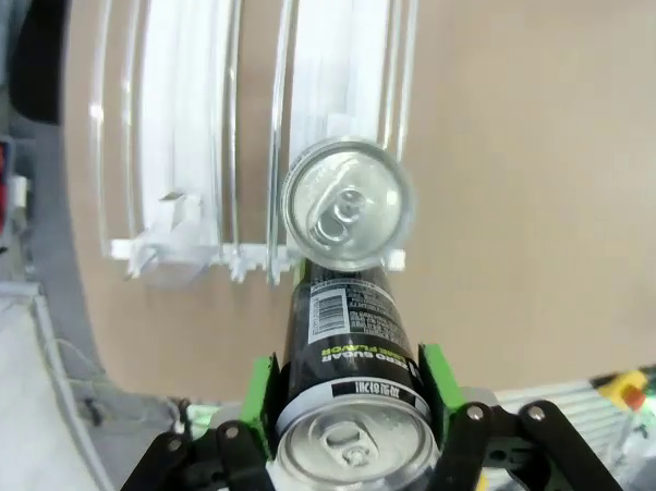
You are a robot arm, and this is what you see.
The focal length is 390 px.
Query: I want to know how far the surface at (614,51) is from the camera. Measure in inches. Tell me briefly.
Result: 10.6 inches from the camera.
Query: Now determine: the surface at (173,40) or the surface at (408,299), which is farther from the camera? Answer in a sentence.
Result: That would be the surface at (408,299).
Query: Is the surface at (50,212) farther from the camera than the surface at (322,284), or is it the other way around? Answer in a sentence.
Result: The surface at (50,212) is further.
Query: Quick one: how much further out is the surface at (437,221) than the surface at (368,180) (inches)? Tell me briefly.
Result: Close to 6.3 inches.
